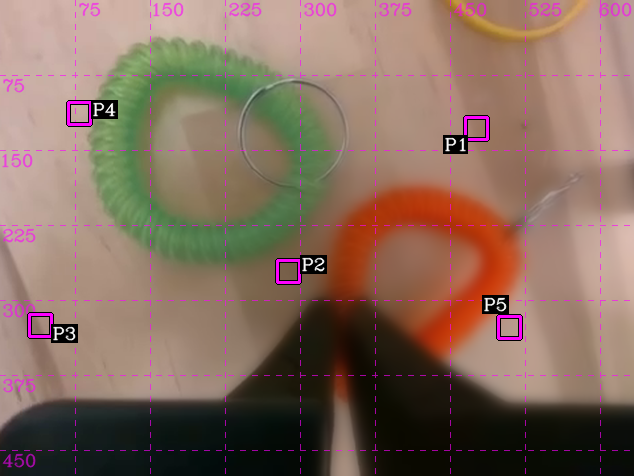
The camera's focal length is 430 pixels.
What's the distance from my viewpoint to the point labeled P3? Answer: 9.0 cm
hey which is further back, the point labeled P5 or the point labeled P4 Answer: The point labeled P5
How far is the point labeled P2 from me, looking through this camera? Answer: 9.8 cm
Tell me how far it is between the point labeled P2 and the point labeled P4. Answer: 5.5 cm
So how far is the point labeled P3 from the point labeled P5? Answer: 11.0 cm
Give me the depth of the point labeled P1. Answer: 10.1 cm
